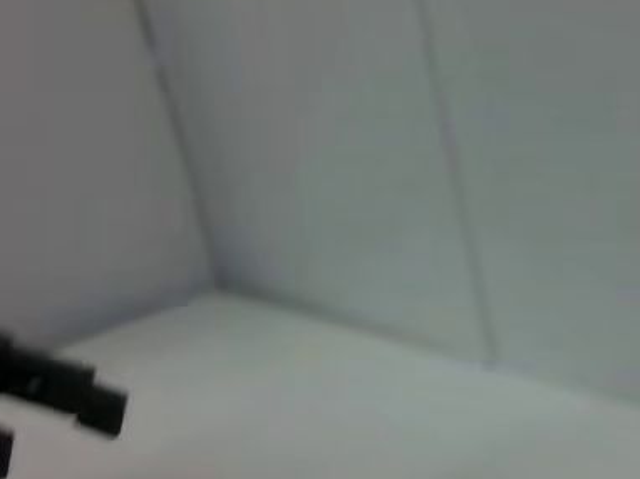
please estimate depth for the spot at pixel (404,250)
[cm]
approx. 69.3 cm
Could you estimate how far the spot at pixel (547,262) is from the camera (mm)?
approx. 576 mm
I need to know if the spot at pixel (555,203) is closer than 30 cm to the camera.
no
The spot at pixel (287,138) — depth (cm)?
approx. 76.8 cm
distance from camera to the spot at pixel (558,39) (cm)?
approx. 50.8 cm
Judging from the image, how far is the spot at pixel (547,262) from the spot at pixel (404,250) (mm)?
approx. 138 mm
